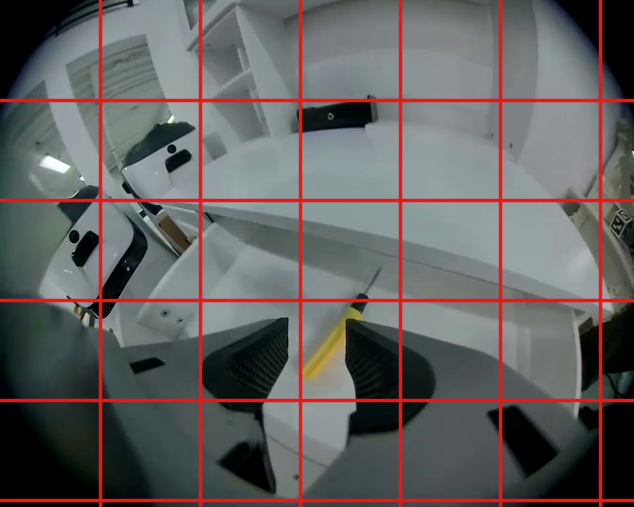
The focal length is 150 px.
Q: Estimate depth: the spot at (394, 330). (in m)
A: 0.077 m
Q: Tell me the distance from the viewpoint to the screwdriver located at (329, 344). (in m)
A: 0.147 m
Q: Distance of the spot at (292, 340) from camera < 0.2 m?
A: yes
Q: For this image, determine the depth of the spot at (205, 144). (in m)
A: 0.676 m
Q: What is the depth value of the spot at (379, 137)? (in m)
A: 0.262 m
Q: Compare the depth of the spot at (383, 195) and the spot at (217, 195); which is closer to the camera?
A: the spot at (383, 195)
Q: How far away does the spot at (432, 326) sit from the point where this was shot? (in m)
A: 0.144 m
